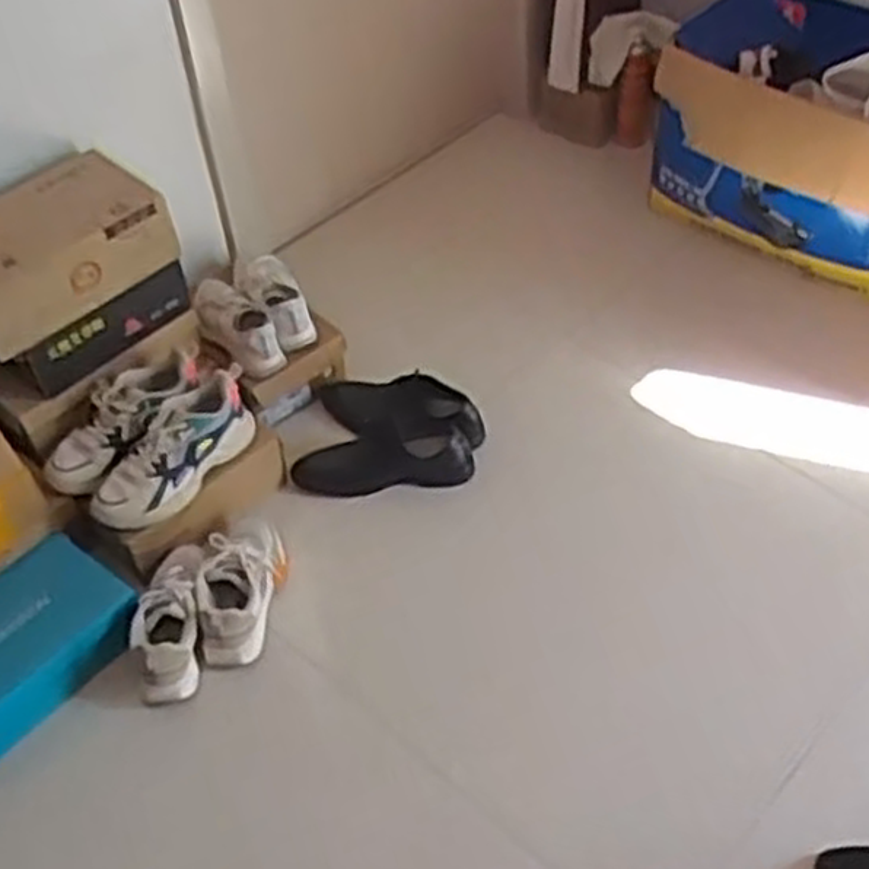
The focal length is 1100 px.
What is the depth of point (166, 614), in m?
1.566
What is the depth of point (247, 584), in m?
1.632
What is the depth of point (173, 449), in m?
1.649
